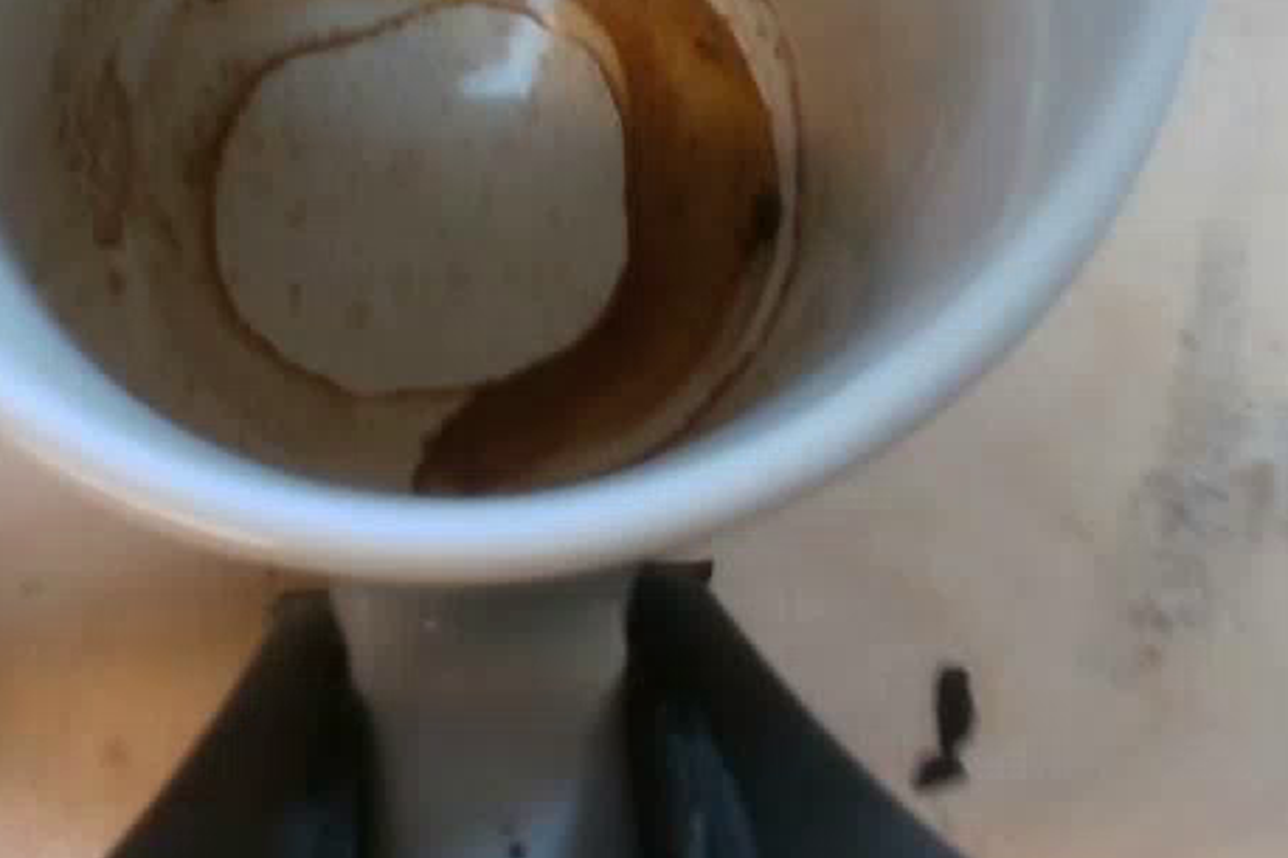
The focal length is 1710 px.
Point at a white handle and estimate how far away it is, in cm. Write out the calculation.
Position in the image: (487, 684)
Endpoints: (379, 771), (624, 765)
Size in pixels = √((624 − 379)² + (771 − 765)²) = 245 px
Physical size ≈ 1.4 cm
Depth = focal length × physical size / size in pixels = 1710 × 1.4 / 245 = 9.8 cm
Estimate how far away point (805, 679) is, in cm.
18.3
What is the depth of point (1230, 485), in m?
0.188
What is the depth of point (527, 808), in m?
0.097
